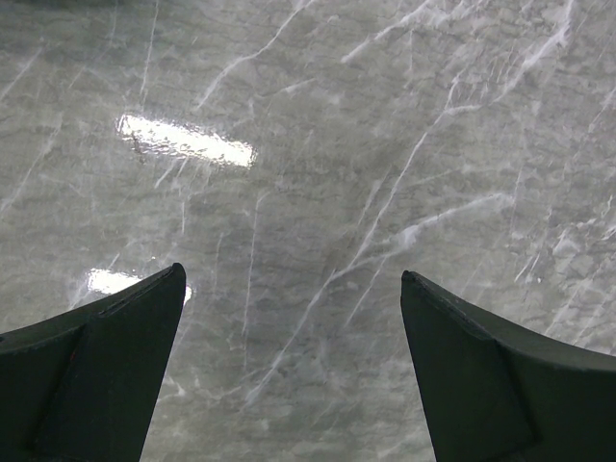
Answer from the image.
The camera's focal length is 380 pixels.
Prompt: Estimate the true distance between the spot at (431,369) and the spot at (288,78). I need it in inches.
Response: ~8.1in

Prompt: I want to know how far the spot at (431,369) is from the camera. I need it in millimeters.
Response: 114mm, roughly.

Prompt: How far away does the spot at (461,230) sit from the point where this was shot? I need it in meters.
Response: 0.285m or so.

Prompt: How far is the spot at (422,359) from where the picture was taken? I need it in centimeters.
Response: Somewhere near 12.4cm.

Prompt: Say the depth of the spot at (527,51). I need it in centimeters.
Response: 28.1cm.

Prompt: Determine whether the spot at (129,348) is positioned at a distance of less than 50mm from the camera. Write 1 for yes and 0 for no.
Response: 0

